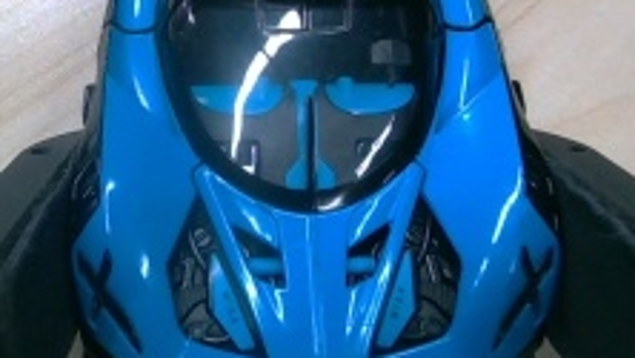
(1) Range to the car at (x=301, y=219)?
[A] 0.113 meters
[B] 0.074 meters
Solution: B
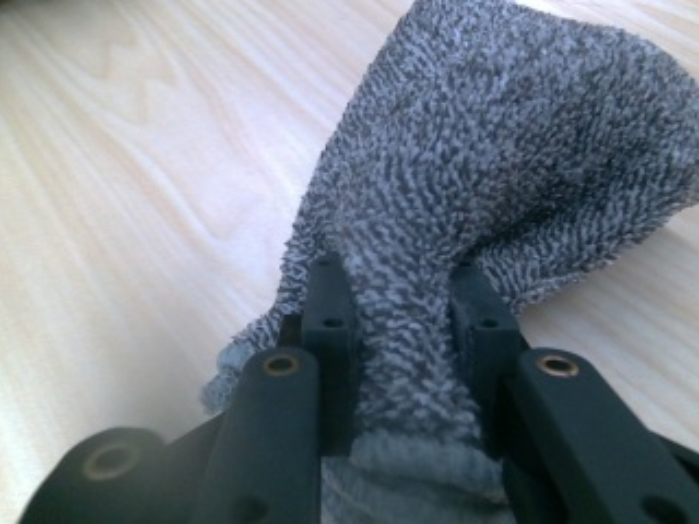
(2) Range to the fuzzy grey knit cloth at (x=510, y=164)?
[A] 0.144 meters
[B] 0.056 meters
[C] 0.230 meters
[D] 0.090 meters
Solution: D
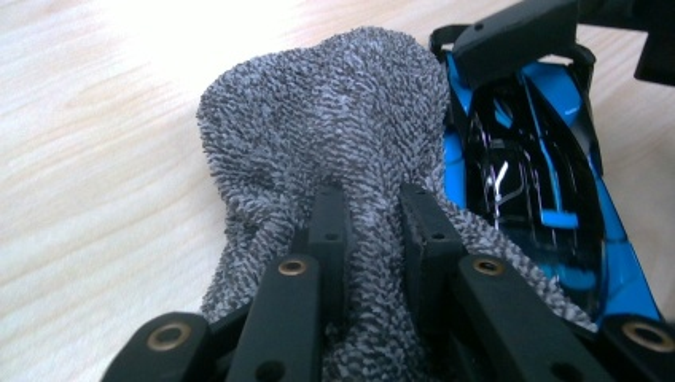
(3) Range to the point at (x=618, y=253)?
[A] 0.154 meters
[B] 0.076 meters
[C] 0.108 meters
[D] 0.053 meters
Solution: C
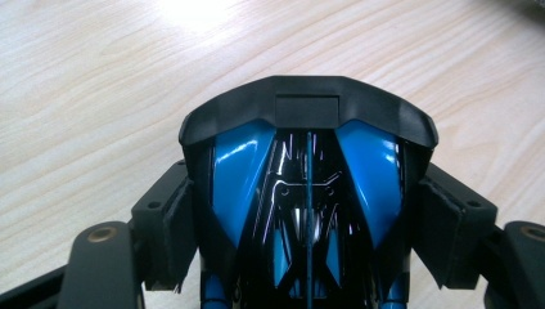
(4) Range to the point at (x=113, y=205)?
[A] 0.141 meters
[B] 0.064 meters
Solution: A
